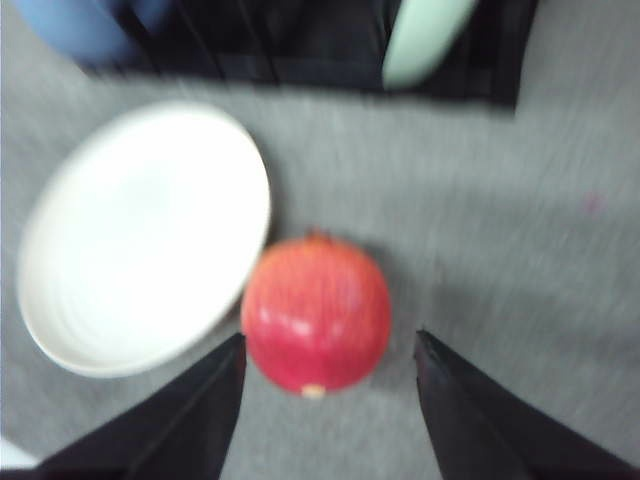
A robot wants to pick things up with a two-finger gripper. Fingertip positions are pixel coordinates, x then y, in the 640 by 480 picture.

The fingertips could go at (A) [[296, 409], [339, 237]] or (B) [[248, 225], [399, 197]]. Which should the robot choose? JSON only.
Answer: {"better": "A", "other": "misses"}

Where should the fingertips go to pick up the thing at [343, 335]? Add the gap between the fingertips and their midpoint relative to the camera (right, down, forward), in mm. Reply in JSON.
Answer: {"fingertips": [[268, 395], [365, 243]], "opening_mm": 90, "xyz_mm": [-5, 40, 230]}

